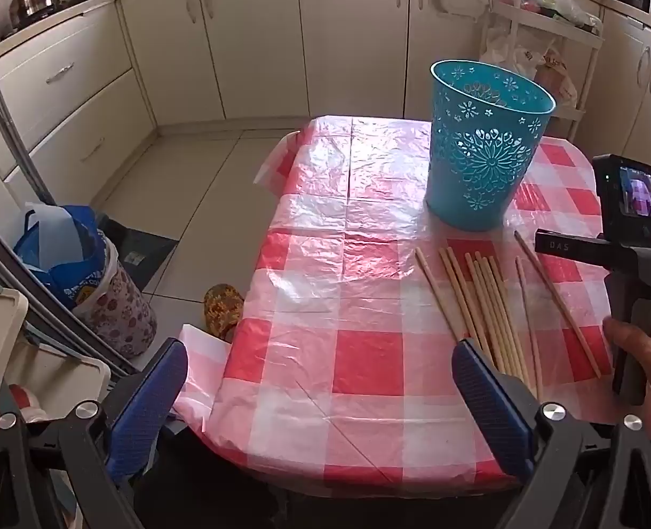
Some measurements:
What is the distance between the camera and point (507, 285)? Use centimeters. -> approx. 29.7 centimeters
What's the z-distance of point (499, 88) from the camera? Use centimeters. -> approx. 30.0 centimeters
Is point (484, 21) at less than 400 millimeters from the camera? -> no
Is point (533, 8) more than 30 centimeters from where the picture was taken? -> yes
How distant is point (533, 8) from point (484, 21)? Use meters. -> approx. 0.203 meters
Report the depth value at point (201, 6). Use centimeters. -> approx. 86.7 centimeters
